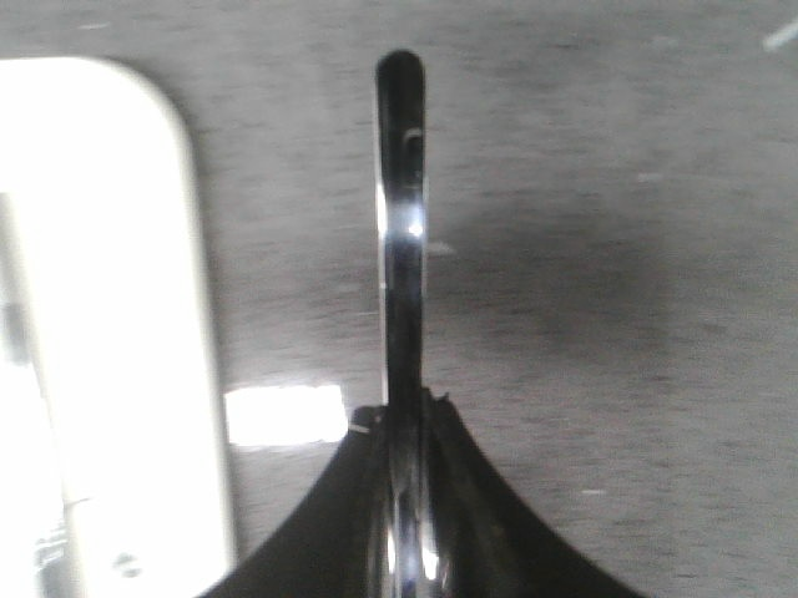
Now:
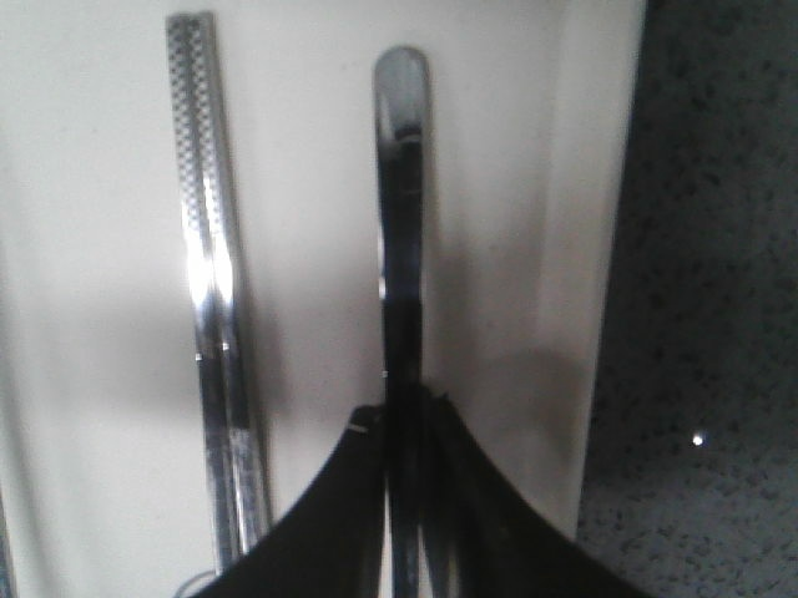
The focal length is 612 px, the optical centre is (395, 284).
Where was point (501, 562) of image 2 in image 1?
on the gripper
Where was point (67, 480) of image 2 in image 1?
out of view
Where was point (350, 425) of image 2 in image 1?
on the gripper
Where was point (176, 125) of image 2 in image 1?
out of view
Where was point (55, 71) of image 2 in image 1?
out of view
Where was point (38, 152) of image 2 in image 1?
out of view
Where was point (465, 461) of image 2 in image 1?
on the gripper
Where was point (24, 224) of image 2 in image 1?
out of view
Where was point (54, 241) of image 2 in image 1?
out of view
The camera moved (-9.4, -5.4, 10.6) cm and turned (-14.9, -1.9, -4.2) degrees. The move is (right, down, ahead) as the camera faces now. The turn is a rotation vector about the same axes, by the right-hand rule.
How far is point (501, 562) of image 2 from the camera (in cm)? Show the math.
In image 1: it moves with the camera, so can't triangulate
Depth by eye ≈ 6.6 cm
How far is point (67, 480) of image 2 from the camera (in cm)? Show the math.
In image 1: out of view, so can't triangulate
Depth by eye ≈ 13.1 cm
